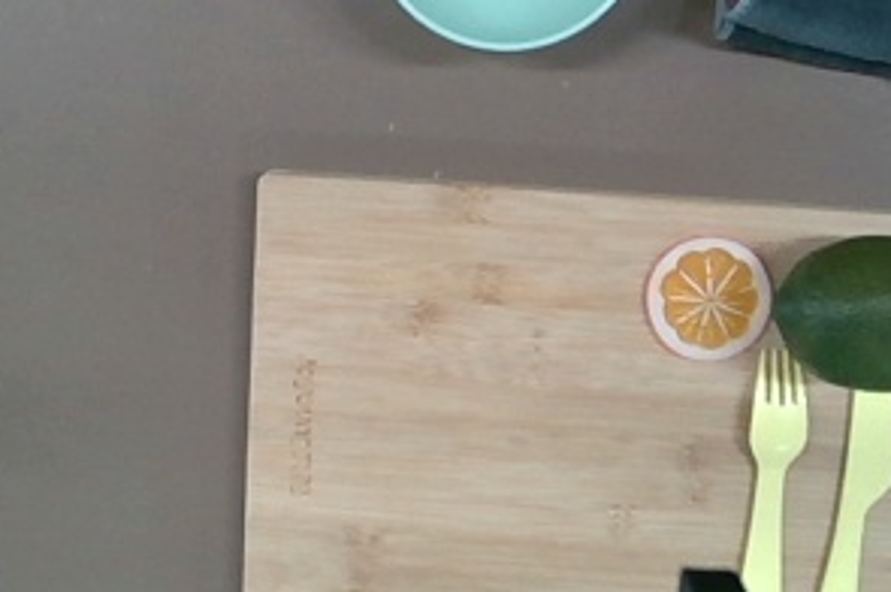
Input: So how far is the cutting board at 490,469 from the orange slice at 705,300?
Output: 12.9 cm
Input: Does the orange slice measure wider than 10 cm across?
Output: no
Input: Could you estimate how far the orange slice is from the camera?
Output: 53.2 cm
